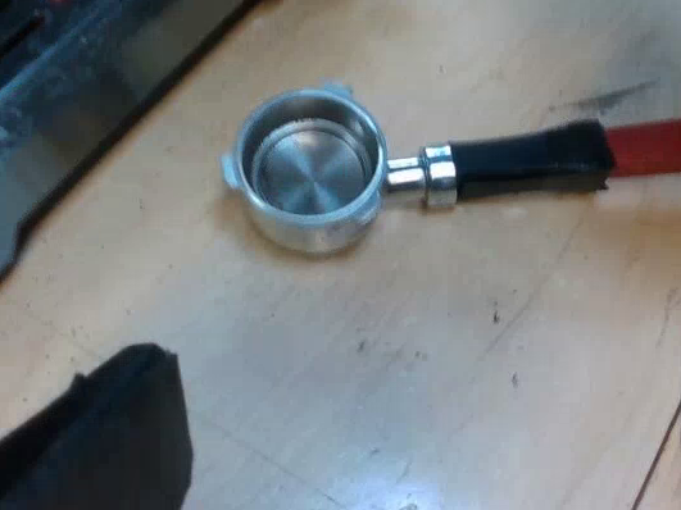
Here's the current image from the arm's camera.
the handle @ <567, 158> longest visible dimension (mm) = 70
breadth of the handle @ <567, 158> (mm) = 25
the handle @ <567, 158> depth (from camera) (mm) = 335
